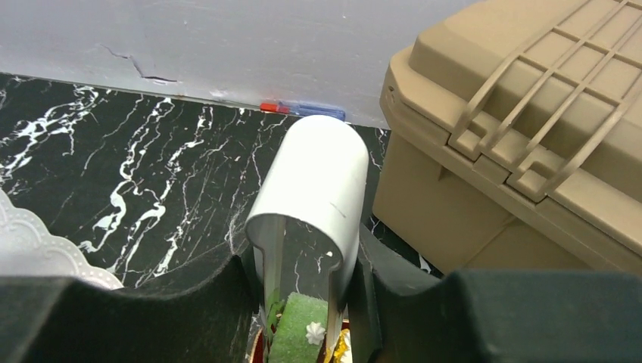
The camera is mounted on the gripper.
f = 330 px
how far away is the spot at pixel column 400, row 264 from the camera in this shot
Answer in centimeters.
About 9 cm.

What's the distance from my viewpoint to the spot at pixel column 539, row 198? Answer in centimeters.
About 17 cm.

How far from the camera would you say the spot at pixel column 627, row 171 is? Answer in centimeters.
About 15 cm.

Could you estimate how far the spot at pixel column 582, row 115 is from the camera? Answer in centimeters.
About 16 cm.

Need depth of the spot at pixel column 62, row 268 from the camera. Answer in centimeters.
About 29 cm.

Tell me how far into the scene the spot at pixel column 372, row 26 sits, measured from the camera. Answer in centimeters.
About 38 cm.

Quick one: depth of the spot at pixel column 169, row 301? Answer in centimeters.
About 4 cm.

